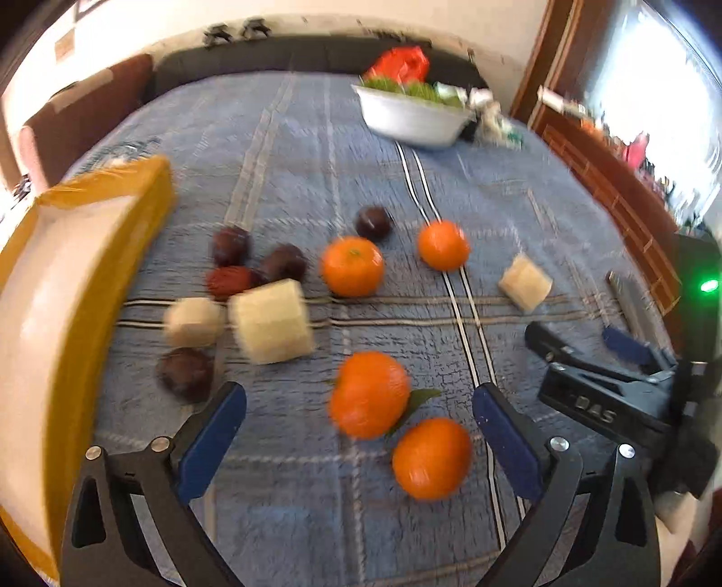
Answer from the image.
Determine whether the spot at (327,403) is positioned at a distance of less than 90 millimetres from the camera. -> no
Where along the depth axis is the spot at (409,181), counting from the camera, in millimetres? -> 246 millimetres
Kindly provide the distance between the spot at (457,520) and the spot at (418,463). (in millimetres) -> 51 millimetres
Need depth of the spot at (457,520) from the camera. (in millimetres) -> 99 millimetres
